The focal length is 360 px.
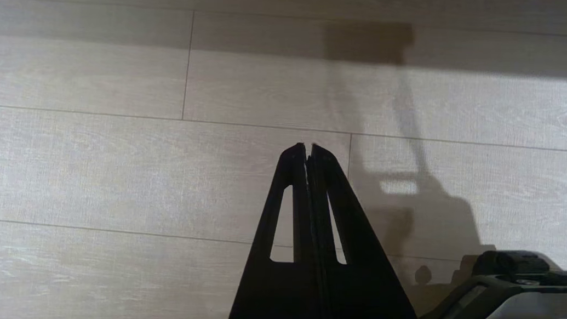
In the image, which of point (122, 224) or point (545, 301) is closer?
point (545, 301)

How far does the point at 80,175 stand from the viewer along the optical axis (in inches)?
23.75

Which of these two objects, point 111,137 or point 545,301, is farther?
point 111,137

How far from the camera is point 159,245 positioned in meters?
0.590

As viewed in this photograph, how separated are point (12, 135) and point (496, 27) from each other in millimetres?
856

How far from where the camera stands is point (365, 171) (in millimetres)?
601

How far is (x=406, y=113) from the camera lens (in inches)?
23.99

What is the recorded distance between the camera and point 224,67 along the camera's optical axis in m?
0.619

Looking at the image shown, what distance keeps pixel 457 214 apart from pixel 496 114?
0.180 metres

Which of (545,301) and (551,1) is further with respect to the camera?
(551,1)

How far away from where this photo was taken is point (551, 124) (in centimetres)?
60.5

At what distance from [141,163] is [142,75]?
15.3 centimetres

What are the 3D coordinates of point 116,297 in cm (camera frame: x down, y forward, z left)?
(23.2, 58.2, 27.9)

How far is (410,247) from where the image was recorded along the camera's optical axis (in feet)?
1.932

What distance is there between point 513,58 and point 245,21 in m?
0.461

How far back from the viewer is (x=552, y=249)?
586 mm

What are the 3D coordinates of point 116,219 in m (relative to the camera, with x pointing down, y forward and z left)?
(0.102, 0.595, 0.283)

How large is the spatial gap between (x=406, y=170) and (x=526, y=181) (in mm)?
198

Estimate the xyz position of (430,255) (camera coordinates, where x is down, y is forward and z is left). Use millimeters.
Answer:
(159, 588, -243)

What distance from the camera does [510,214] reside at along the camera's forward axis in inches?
23.32

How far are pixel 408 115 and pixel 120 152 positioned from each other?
495 millimetres
